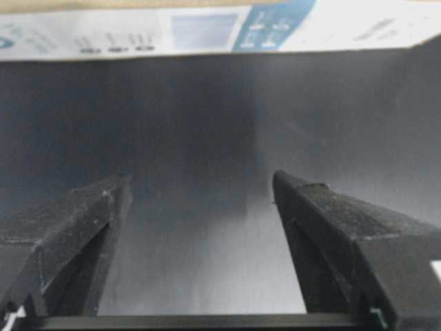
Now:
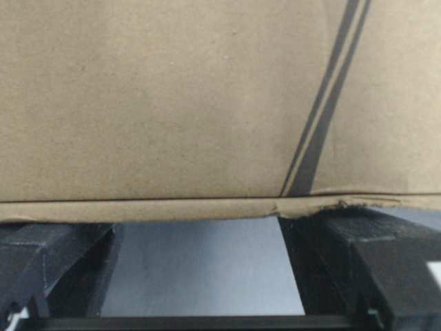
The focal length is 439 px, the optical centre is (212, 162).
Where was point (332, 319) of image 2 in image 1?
on the gripper
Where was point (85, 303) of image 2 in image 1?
on the gripper
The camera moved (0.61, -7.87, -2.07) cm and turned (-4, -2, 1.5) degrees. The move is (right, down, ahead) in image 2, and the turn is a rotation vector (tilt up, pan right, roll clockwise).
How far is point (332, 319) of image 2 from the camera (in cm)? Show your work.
Match in image 1: it moves with the camera, so can't triangulate
Depth by eye ≈ 8.2 cm
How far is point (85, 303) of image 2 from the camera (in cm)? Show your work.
Match in image 1: it moves with the camera, so can't triangulate
Depth by eye ≈ 12.1 cm
